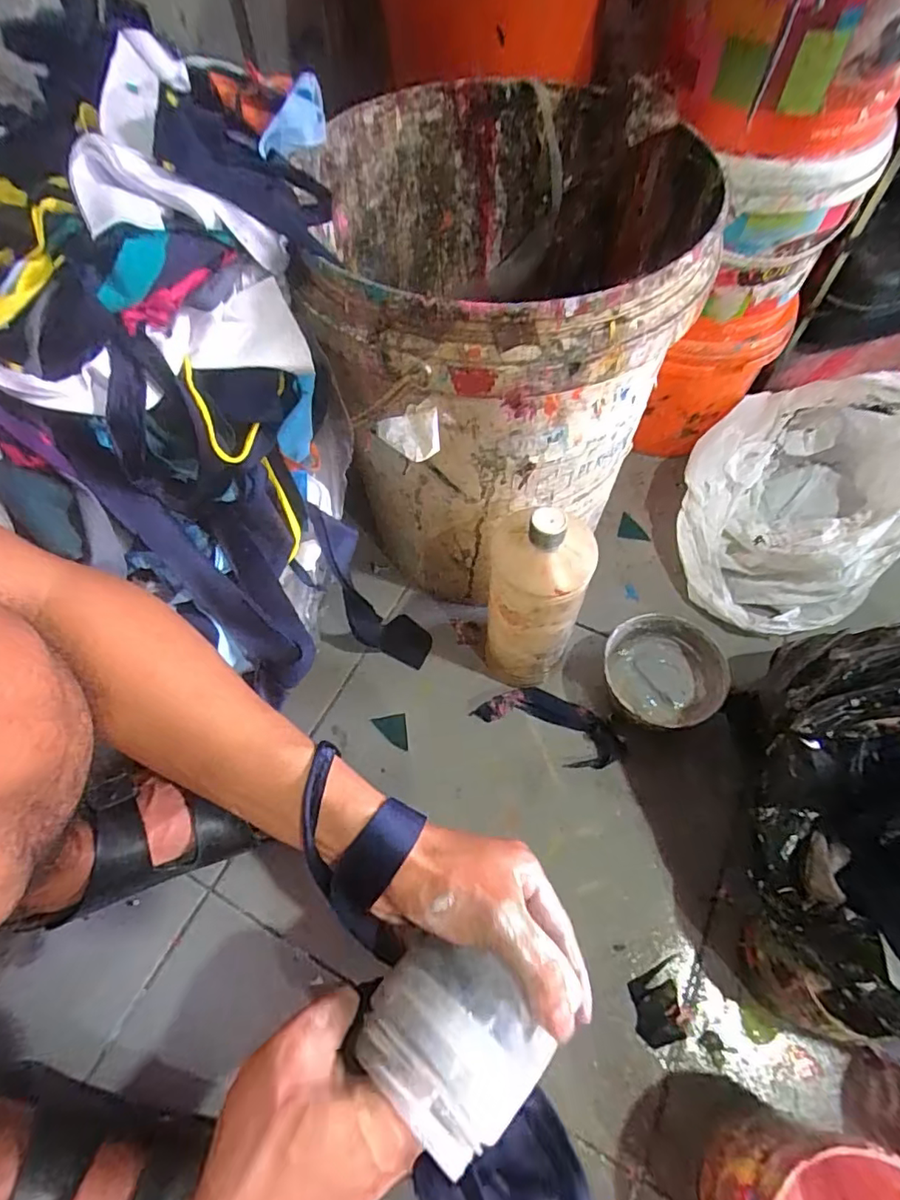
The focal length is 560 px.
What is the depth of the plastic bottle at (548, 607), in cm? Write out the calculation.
Edge pixels: (544, 507), (536, 685)
True span ~ 16.2 cm
Span in the image = sqrt((544 - 536)**2 + (685 - 507)**2) = 178 px
Depth = focal length * true span / span in the image = 560 * 16.2 / 178 = 51.0 cm
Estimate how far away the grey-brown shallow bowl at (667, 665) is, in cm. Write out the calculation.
Edge pixels: (604, 672), (730, 672)
True span ~ 12.6 cm
Span in the image = 730 - 604 = 126 px
Depth = focal length * true span / span in the image = 560 * 12.6 / 126 = 56.0 cm
